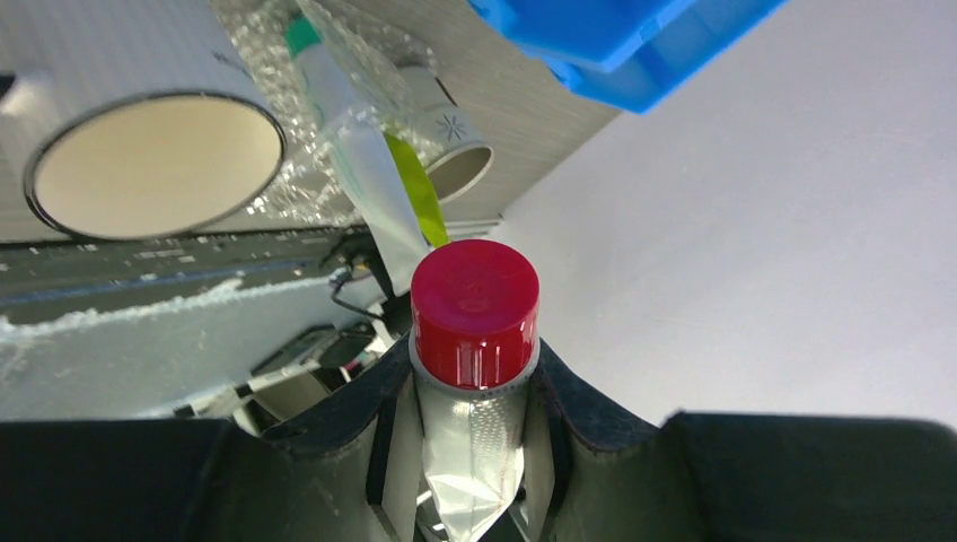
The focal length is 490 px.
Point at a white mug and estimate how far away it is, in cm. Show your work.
Position in the image: (459, 141)
Opposite edges: (416, 65), (471, 187)
Span in the image = sqrt((471 - 416)^2 + (187 - 65)^2) = 134 px
Physical span ≈ 10.3 cm
Depth = focal length * physical span / span in the image = 490 * 10.3 / 134 = 37.7 cm
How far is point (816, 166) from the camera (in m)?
0.66
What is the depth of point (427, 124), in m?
0.32
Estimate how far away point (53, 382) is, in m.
0.49
